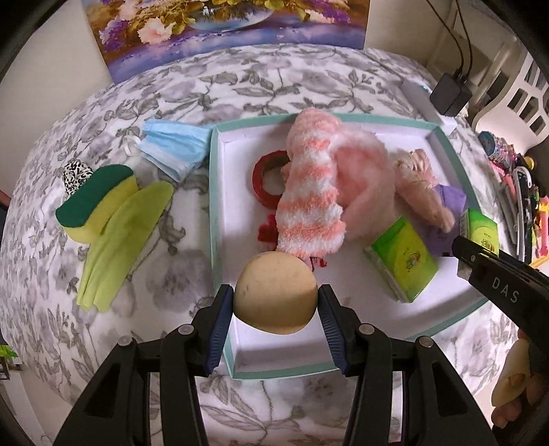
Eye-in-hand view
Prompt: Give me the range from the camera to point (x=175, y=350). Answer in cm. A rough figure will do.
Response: 6 cm

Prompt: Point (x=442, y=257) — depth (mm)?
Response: 173 mm

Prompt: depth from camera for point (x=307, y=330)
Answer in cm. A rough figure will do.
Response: 16 cm

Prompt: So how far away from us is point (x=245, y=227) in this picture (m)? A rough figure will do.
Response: 0.19 m

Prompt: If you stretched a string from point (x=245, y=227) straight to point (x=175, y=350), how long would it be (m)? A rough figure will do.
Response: 0.14 m

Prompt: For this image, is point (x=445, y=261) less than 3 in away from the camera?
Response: No

